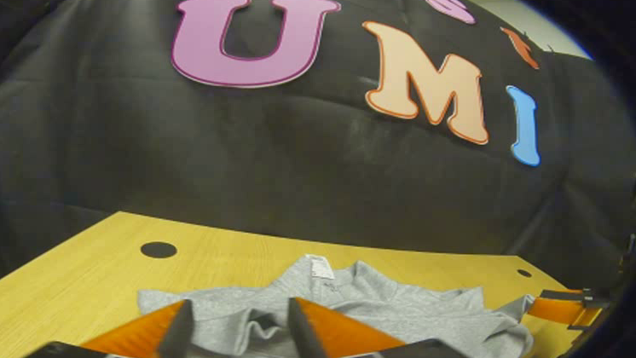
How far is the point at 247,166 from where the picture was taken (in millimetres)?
473

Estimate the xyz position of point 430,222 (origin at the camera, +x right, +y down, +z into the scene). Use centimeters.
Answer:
(27.1, 10.5, 60.3)

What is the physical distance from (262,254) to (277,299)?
16.7cm

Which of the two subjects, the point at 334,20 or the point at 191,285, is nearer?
the point at 191,285

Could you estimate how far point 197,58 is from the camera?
0.409 meters

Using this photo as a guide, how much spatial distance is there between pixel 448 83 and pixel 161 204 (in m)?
0.678

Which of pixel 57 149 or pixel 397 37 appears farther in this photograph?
pixel 397 37

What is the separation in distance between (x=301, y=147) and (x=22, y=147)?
1.931 ft

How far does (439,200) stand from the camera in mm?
594

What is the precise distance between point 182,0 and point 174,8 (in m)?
0.026

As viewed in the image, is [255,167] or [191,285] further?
[255,167]

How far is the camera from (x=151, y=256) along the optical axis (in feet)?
1.003

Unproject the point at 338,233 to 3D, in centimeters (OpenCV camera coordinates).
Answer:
(4.6, 12.5, 55.0)

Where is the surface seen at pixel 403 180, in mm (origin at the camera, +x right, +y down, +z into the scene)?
(183, 0, 560)

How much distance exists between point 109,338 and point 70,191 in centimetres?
50.8

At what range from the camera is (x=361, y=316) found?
270 millimetres

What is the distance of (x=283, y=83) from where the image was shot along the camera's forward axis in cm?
46.0

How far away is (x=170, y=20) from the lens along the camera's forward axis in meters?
0.382

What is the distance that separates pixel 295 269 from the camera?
1.082 ft

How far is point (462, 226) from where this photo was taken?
0.624 meters

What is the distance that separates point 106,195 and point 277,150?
1.141 feet
